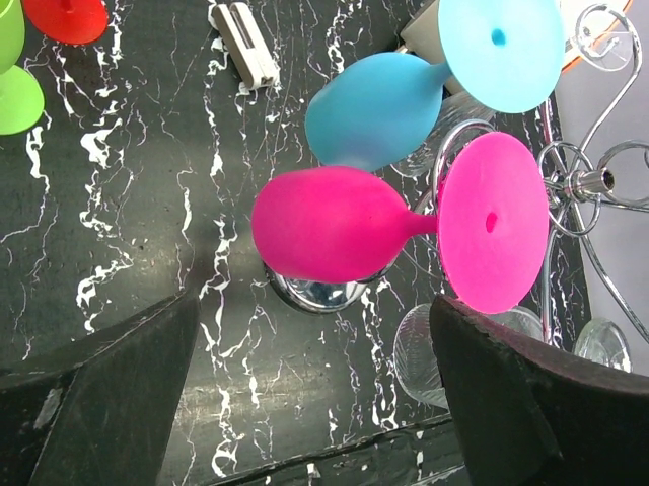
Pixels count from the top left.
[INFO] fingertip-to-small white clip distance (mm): 448
